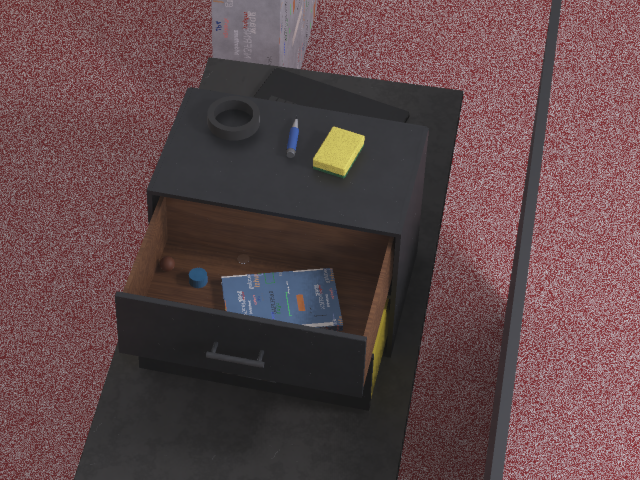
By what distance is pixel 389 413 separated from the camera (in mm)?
3587

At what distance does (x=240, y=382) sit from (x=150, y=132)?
5.539 ft

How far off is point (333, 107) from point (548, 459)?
0.99m

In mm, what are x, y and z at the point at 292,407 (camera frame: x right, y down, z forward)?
(-52, 320, 3590)

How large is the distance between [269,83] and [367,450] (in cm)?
103.3

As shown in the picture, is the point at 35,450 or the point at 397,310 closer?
the point at 397,310

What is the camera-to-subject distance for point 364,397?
3.55m

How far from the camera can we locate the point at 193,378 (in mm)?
3633

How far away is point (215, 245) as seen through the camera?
11.878 feet

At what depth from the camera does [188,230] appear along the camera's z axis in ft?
11.83

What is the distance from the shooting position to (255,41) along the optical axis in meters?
4.83

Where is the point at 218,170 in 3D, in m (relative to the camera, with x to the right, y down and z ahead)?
(-0.191, -0.131, 3.534)

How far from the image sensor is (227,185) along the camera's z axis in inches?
138.06

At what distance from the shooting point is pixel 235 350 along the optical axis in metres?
3.36

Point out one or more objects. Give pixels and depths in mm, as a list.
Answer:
- marker (292, 139): 3573 mm
- book (286, 297): 3518 mm

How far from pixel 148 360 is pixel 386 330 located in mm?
466

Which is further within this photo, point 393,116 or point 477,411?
point 477,411

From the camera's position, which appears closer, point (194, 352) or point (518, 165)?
point (194, 352)
